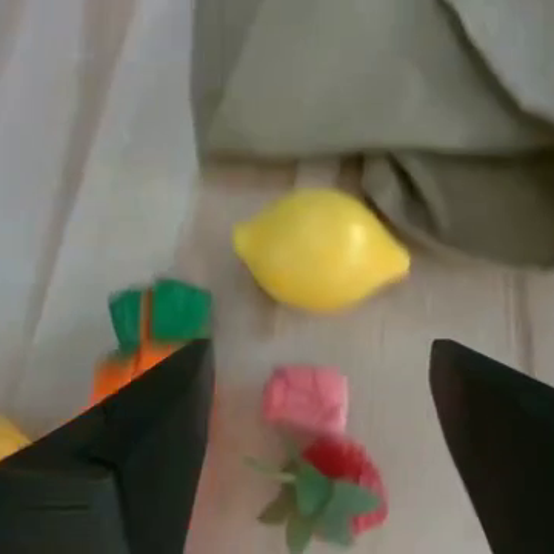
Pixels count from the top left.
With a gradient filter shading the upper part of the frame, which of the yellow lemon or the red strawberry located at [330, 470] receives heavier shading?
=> The yellow lemon.
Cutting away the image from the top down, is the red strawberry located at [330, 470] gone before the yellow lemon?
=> No.
